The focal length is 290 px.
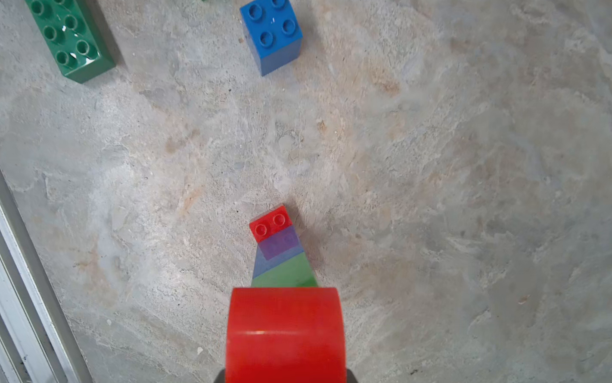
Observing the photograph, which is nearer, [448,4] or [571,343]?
[448,4]

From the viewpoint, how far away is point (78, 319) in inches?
9.31

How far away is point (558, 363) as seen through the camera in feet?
0.97

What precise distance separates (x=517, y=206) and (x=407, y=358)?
0.17 m

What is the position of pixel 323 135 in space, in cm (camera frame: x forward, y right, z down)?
(24.9, 1.3, -4.3)

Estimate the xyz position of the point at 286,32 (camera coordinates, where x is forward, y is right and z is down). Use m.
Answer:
(0.198, -0.014, -0.097)

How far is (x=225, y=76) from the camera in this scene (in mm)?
236

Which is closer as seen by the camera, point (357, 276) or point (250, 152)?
point (250, 152)

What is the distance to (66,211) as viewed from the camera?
0.750 feet

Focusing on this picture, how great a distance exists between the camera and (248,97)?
23.9 cm

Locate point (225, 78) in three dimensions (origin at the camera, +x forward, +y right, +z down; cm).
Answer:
(23.6, -6.6, -8.4)

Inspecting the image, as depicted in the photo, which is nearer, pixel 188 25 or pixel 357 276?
pixel 188 25

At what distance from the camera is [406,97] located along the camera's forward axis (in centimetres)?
25.6

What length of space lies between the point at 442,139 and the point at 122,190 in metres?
0.28

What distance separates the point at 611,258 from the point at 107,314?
0.47 metres

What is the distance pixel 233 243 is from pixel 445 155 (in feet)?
0.65

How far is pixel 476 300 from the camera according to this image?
27.9 cm

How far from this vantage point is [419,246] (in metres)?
0.27

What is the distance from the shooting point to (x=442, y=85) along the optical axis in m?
0.26

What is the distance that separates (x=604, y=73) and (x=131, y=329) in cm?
46.2

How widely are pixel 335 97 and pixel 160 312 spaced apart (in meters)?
0.23
